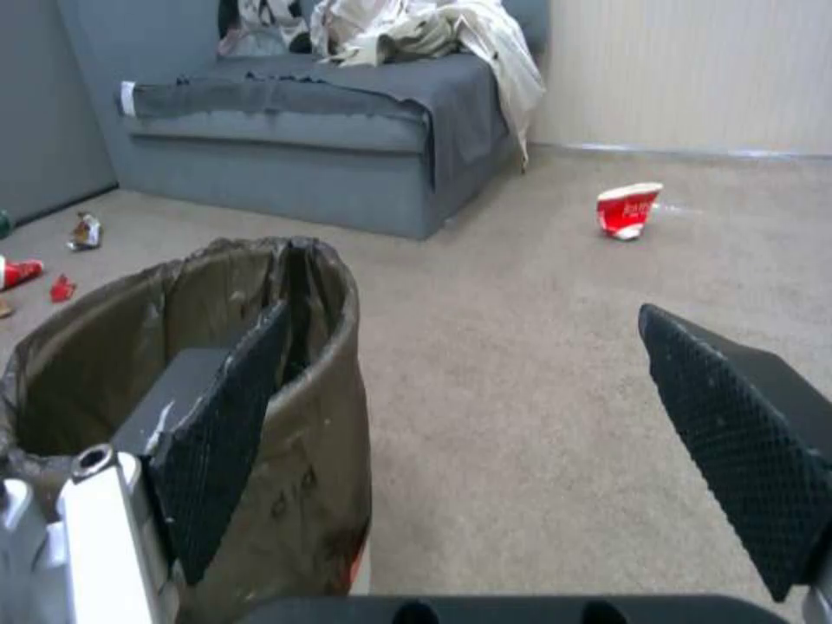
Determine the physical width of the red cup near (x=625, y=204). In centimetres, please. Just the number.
11.7
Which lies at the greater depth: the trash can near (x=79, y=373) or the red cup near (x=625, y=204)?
red cup
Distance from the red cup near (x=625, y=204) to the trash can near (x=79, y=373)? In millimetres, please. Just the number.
969
